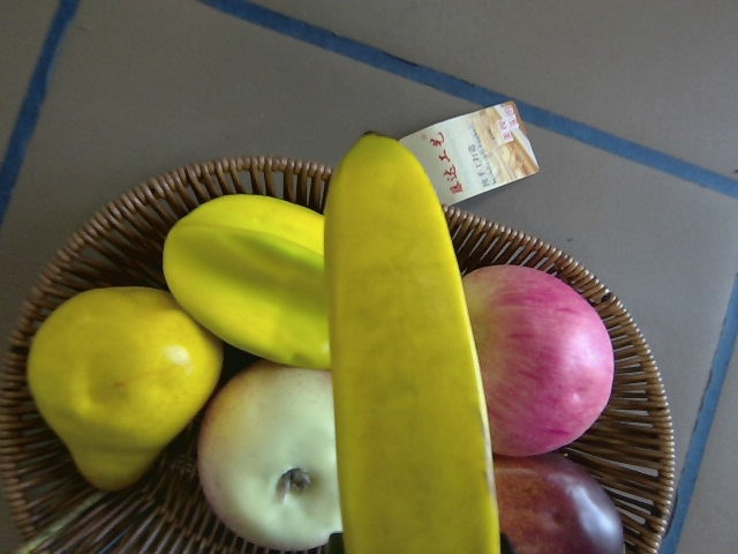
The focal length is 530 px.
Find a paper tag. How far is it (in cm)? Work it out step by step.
Position in the image: (475, 152)
Edge pixels: (456, 117), (484, 192)
Apparent size = sqrt((484 - 456)**2 + (192 - 117)**2) = 80 px
Physical size ~ 4.3 cm
Depth = focal length * physical size / apparent size = 530 * 4.3 / 80 = 28.5 cm
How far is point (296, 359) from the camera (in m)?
0.22
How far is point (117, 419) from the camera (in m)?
0.19
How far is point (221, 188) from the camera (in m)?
0.24
